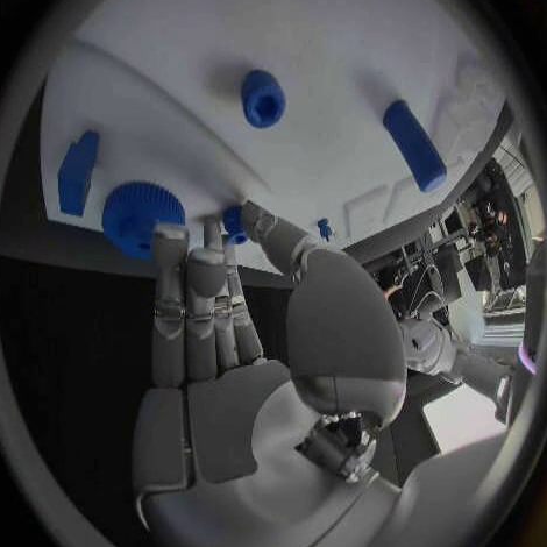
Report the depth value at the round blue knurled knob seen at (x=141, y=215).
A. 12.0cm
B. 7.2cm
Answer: B. 7.2cm
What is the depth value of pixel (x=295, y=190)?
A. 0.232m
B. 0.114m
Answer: B. 0.114m
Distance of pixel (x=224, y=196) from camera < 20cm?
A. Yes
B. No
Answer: A. Yes
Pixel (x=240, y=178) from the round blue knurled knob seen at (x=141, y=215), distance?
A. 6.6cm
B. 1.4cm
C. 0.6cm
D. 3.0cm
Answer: A. 6.6cm
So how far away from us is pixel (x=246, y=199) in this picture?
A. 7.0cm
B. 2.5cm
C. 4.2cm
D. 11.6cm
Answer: D. 11.6cm
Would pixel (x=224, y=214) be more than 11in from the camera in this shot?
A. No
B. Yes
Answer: A. No
